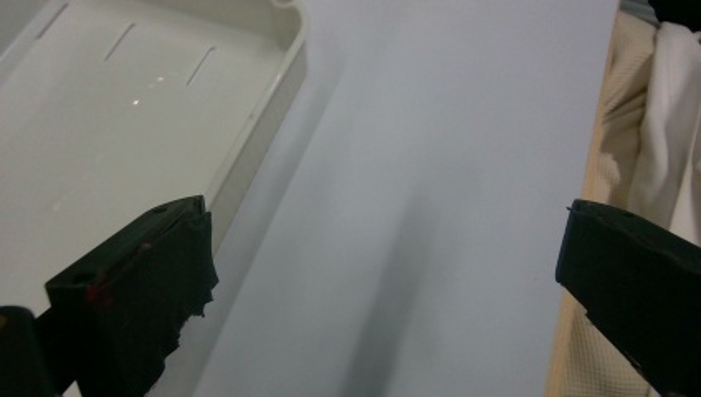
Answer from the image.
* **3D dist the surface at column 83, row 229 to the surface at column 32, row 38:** 15.1 centimeters
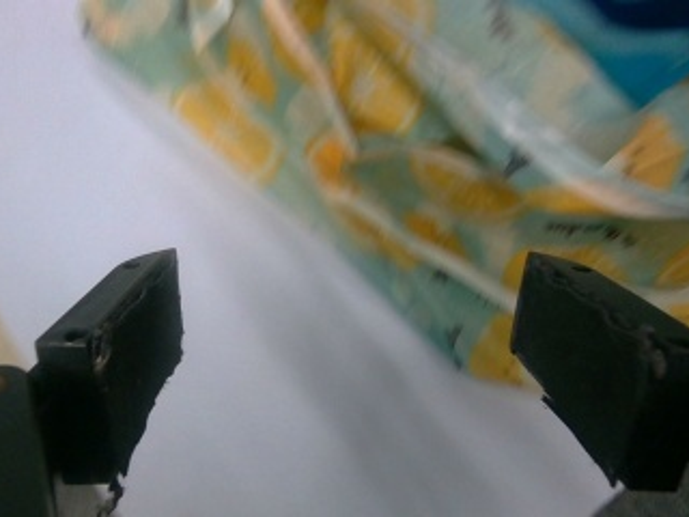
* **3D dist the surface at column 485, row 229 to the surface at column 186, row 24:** 14.6 centimeters
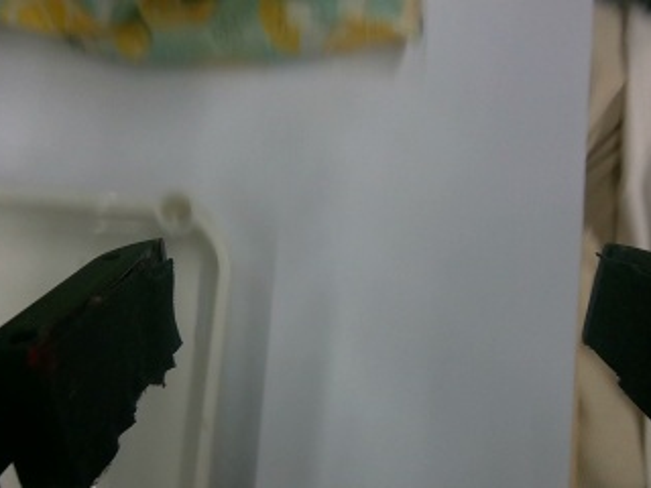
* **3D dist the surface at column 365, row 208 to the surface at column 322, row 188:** 2.4 centimeters
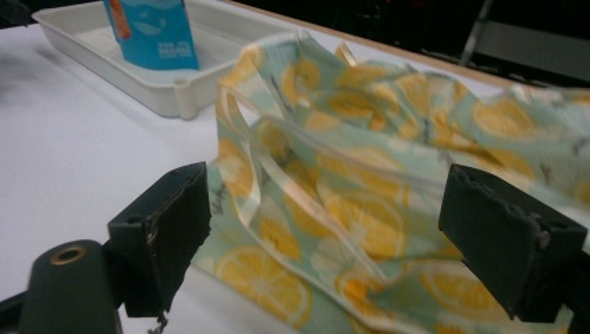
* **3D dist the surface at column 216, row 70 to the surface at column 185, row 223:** 24.5 centimeters
